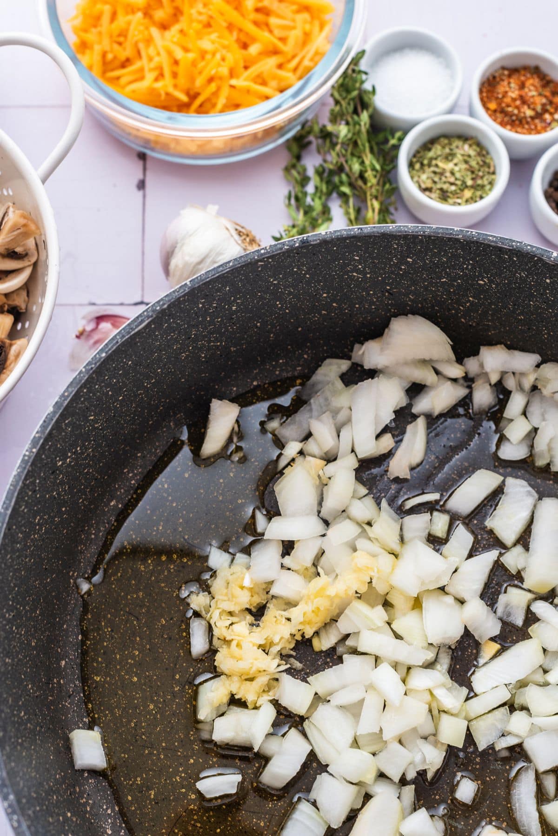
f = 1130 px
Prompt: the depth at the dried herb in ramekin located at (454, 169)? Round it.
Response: 68 cm.

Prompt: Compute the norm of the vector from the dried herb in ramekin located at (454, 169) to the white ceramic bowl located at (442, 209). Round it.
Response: 3 cm.

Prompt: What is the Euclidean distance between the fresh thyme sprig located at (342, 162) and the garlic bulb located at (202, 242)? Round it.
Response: 10 cm.

